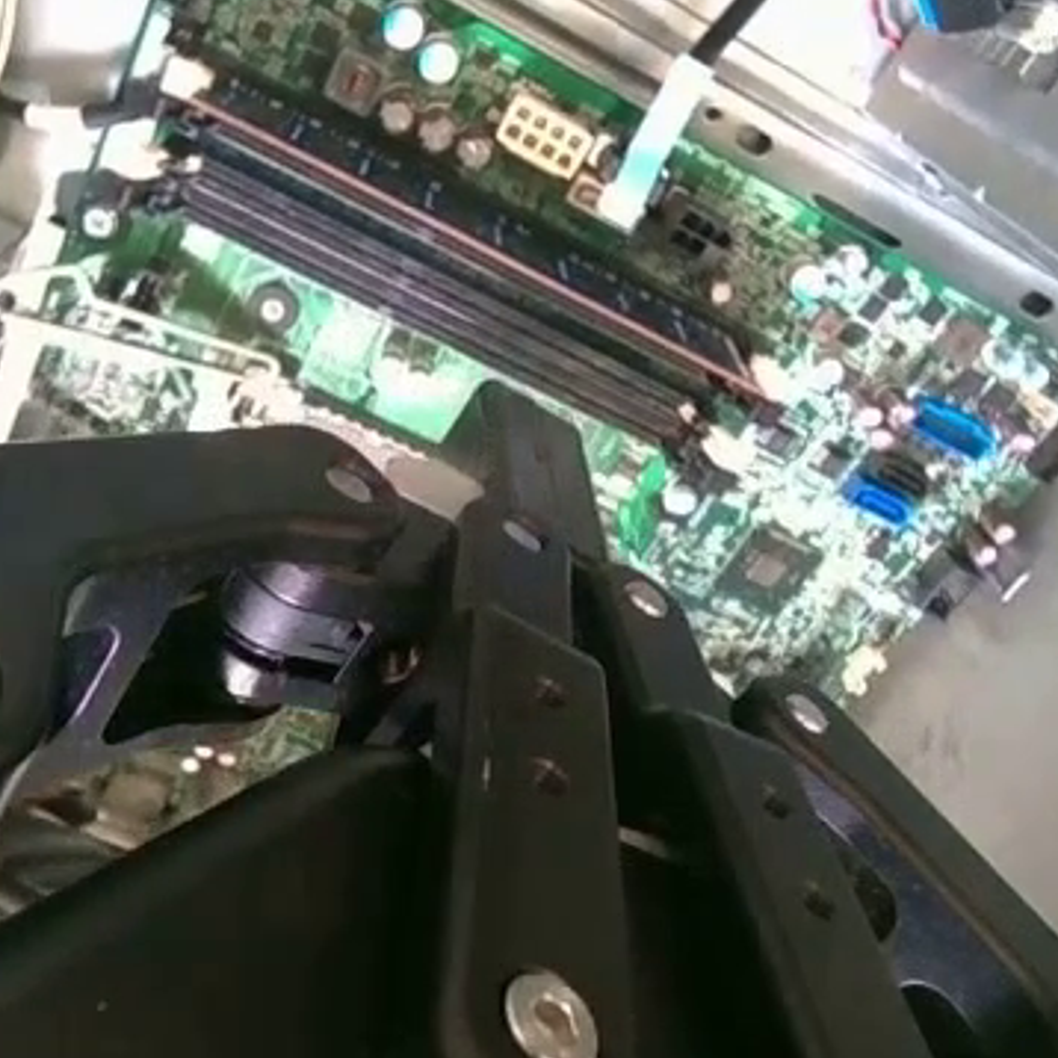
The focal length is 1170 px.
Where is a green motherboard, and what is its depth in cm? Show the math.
Location: (861, 447)
Edge pixels: (104, 143), (1041, 481)
Apparent size = sqrt((1041 - 104)^2 + (481 - 143)^2) = 996 px
True size: about 24.0 cm
Distance from the camera = focal length * true size / apparent size = 1170 * 24.0 / 996 = 28.2 cm
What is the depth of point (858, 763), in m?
0.112
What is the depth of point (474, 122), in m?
0.253
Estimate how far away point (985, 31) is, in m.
0.220
